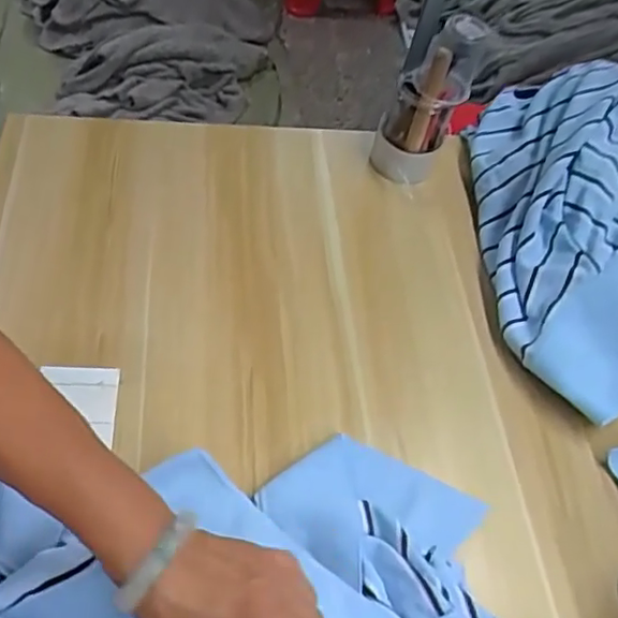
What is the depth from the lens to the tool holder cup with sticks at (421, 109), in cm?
75.4
